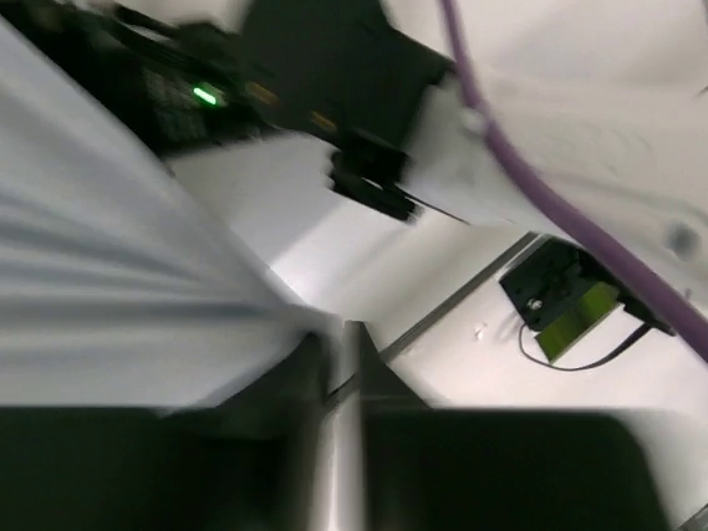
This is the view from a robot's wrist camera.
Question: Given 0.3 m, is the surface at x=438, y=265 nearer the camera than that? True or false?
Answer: False.

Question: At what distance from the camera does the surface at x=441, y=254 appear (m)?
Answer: 0.429

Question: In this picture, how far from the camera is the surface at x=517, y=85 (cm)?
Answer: 19.1

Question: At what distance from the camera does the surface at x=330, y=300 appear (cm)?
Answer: 41.3

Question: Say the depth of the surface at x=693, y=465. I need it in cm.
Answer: 61.4

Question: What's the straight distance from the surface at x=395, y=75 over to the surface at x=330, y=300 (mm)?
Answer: 256

